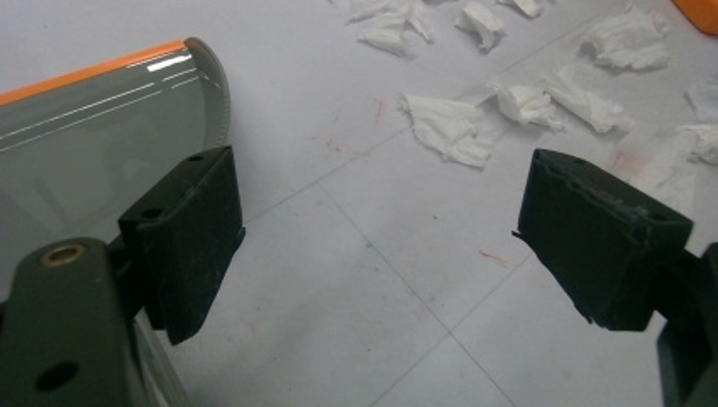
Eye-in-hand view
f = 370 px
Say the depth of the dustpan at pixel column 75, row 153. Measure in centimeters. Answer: about 18cm
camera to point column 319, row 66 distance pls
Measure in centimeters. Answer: about 23cm
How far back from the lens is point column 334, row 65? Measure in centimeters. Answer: about 23cm
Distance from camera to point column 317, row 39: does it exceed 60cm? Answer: nope
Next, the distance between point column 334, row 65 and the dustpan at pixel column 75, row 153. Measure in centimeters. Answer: about 15cm
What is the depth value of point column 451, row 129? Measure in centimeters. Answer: about 21cm
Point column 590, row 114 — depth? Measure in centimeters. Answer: about 22cm
